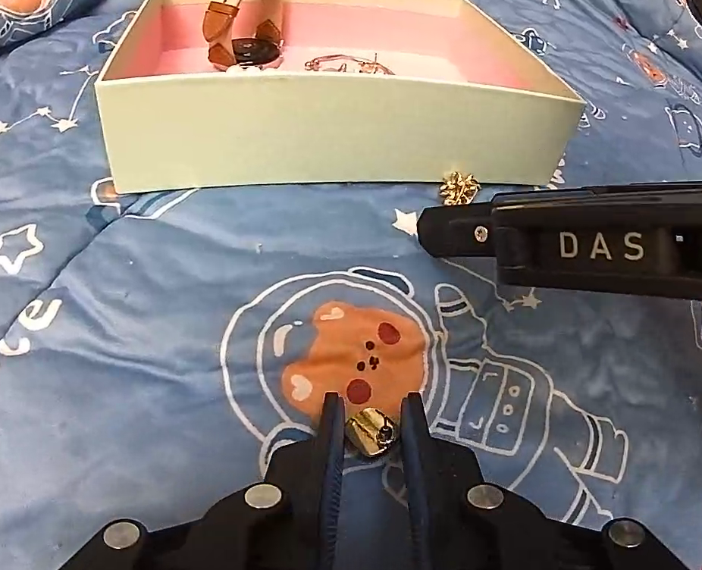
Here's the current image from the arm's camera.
Q1. Report the depth value at the pale green box located at 326,139. I need it in cm.
A1. 16.9

Q2. What is the distance between the camera and the small gold earring located at 369,432 (cm)?
A2. 11.9

Q3. At what distance from the camera does the snowflake earring located at 460,189 appear (cm)?
A3. 19.2

Q4. How far away from the viewer does the point at 45,73 sit (cm)?
A4. 20.6

Q5. Work out how far the point at 368,13 is from the camera's viewpoint. I need it in cm.
A5. 26.4

Q6. Work out how far the point at 31,375 is from the camera's viewpoint. I need it in cm.
A6. 10.8

Q7. The point at 165,438 is how far from the camera (cm)?
A7. 10.8

